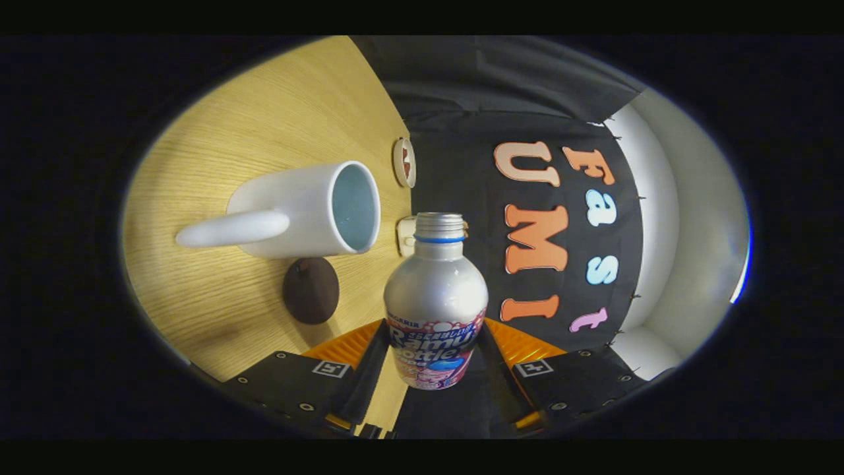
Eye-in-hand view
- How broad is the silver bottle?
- 59 mm.
